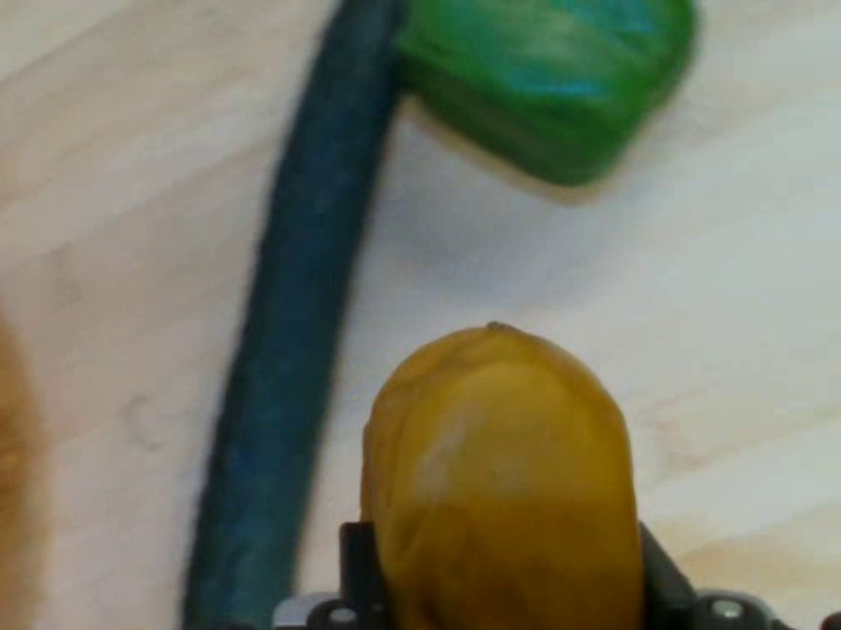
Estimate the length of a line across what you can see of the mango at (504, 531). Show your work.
Actual size ≈ 3.9 cm
Edge pixels: (376, 545), (635, 518)
Size in the image = √((635 - 376)² + (545 - 518)²) = 260 px
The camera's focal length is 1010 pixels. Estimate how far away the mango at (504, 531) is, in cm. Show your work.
Distance from the camera = focal length · actual size / size in the image = 1010 · 3.9 / 260 = 15.2 cm
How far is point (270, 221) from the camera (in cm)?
34.0
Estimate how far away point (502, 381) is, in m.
0.154
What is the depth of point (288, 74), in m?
0.372
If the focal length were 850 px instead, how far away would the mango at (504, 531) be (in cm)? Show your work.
Distance from the camera = focal length · actual size / size in the image = 850 · 3.9 / 260 = 12.8 cm
